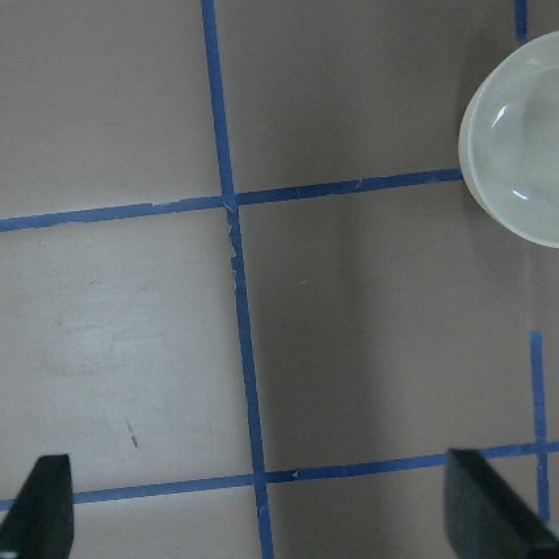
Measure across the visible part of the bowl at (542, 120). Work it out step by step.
True span ~ 14.2 cm
Edges: (540, 37), (540, 243)
Span in the image = 243 - 37 = 206 px
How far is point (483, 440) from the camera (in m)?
0.517
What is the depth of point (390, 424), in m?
0.516
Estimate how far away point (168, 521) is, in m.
0.526
